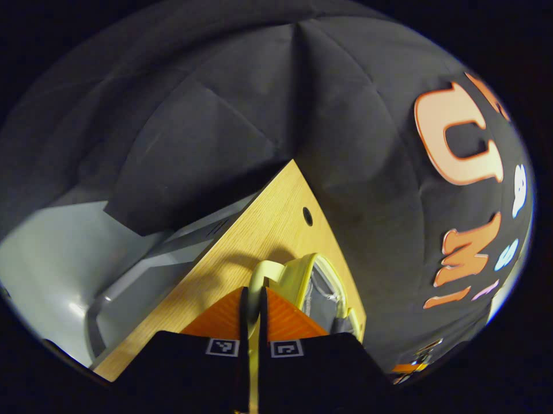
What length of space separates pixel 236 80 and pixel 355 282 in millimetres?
963

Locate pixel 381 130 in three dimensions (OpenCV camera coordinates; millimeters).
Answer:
(285, -227, 394)

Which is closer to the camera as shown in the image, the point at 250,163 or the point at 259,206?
the point at 259,206

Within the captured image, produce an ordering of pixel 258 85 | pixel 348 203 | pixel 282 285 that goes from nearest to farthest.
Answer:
pixel 282 285 → pixel 258 85 → pixel 348 203

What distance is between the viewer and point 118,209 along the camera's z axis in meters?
0.617

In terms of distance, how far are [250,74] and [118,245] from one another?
3.198ft

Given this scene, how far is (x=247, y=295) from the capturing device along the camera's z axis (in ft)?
0.403

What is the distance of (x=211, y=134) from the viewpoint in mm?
489

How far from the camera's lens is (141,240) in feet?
2.449

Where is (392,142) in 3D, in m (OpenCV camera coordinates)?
(0.320, -0.197, 0.399)

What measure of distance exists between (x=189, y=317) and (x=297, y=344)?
112 mm

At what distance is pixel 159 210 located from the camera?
25.76 inches

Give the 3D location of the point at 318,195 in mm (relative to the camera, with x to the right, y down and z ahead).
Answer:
(135, -41, 582)

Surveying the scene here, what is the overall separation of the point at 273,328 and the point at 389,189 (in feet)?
1.764

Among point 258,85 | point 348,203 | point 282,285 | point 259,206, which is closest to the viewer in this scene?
point 282,285

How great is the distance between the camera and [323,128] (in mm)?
449

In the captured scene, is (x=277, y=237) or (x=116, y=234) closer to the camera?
(x=277, y=237)

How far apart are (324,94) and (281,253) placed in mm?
447

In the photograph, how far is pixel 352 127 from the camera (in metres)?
0.418

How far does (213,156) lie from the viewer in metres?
0.531

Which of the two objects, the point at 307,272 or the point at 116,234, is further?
the point at 116,234

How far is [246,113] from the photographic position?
45.7cm

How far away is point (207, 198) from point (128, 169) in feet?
1.123
